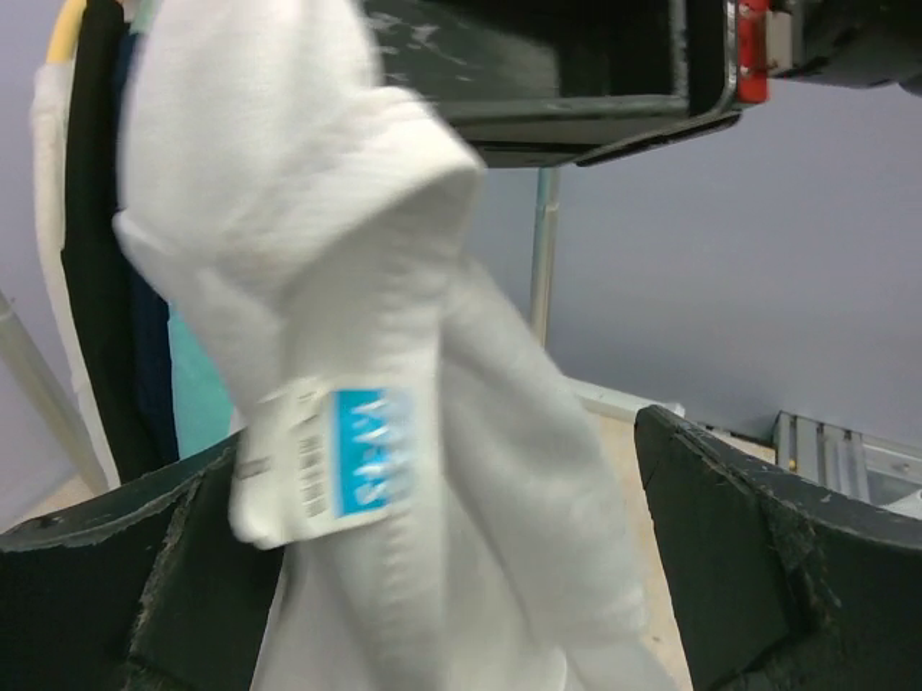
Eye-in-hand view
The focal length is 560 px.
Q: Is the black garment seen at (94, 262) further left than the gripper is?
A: yes
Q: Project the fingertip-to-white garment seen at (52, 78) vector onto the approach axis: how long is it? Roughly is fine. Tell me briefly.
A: 19 cm along the approach axis.
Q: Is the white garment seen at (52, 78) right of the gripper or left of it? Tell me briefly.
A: Left, no doubt.
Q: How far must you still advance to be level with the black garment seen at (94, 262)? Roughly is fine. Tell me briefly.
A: 10 cm.
